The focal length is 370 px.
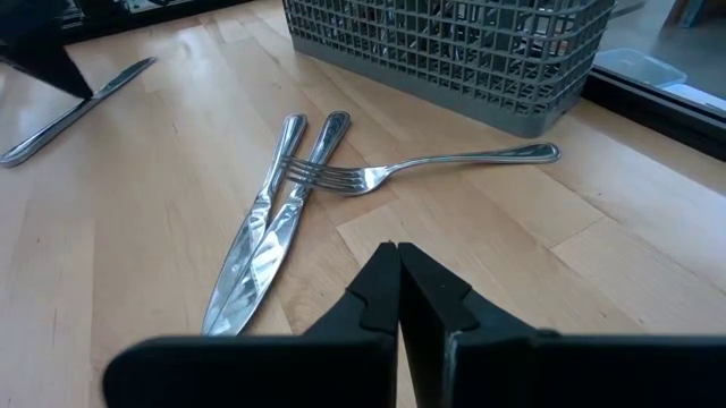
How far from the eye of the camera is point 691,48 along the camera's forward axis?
7.086 ft

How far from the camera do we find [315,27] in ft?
1.26

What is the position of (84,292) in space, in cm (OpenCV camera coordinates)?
(-15.9, 5.1, 21.0)

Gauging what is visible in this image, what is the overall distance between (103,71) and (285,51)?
22.6cm

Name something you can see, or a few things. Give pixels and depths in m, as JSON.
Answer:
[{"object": "fork", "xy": [499, 155], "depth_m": 0.260}]

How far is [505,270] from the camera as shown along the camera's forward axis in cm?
19.6

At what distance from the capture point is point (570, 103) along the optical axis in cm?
29.7

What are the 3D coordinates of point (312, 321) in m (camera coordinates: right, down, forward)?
(-0.025, 0.059, 0.185)

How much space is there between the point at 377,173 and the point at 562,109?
0.516 ft

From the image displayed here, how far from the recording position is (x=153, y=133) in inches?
13.11

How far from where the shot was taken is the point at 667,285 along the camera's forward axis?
0.18 metres

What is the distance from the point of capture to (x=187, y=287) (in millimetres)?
207

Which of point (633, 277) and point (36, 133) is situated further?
point (36, 133)

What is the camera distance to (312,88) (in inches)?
14.42

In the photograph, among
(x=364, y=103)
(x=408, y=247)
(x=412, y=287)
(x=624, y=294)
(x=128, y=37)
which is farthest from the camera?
(x=128, y=37)

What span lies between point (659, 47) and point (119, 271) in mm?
2947

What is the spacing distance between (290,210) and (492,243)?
0.411 ft

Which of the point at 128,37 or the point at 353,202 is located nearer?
the point at 353,202
